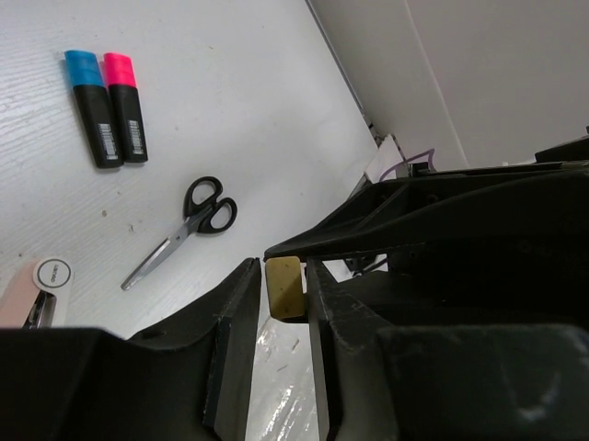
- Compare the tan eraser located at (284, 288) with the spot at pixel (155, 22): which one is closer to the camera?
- The tan eraser located at (284, 288) is in front.
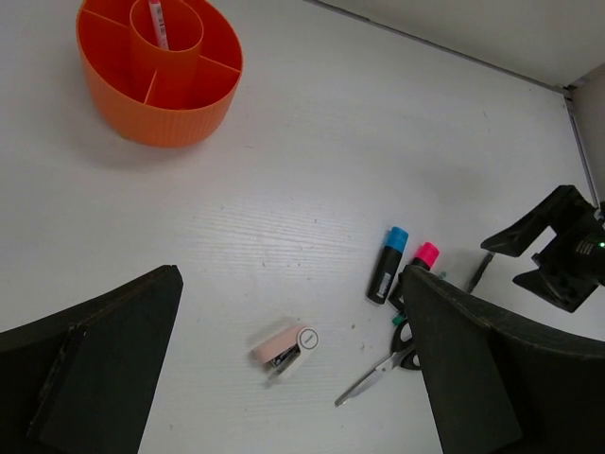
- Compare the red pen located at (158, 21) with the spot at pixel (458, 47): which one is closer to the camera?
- The red pen located at (158, 21) is in front.
